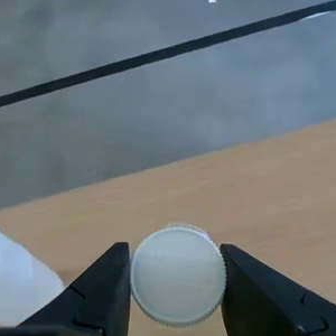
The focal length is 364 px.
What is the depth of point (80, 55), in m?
1.777
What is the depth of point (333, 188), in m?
0.182
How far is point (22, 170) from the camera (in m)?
1.482
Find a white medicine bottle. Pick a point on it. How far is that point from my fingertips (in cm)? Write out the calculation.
Where the fingertips would meet: pixel (177, 267), depth ≈ 11.0 cm
White medicine bottle: pixel (177, 277), depth ≈ 9.7 cm
Ahead = object depth − fingertip depth = 9.7 − 11.0 = -1.3 cm
Right of the fingertips ≈ -0.1 cm
Down from the fingertips ≈ 0.1 cm
Straight-line distance = √(ahead² + right² + down²) = √((-1.3)² + (-0.1)² + 0.1²) = 1.3 cm
